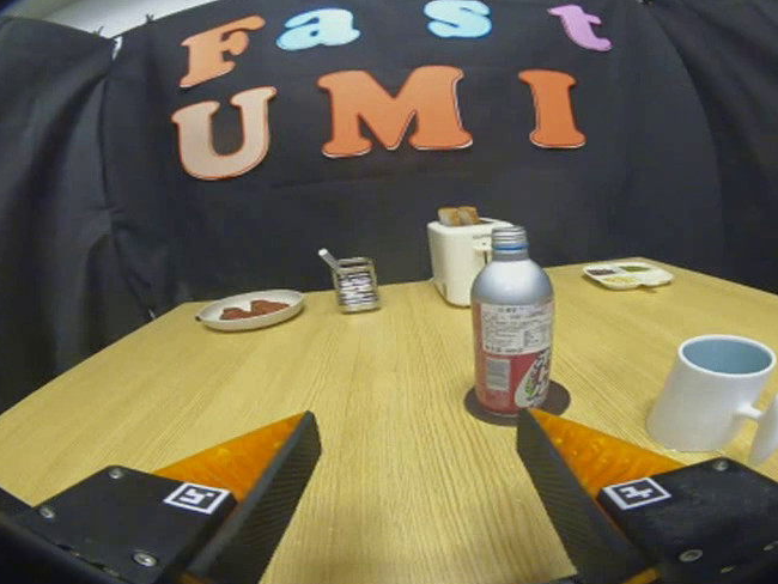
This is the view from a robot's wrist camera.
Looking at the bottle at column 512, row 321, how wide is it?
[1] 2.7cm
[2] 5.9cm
[2] 5.9cm
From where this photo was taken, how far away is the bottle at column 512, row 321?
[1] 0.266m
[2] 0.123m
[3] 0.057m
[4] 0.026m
[1] 0.266m
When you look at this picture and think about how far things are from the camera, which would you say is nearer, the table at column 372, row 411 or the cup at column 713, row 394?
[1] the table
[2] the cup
[2] the cup
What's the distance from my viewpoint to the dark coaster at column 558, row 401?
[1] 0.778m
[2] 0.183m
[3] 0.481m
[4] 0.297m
[4] 0.297m
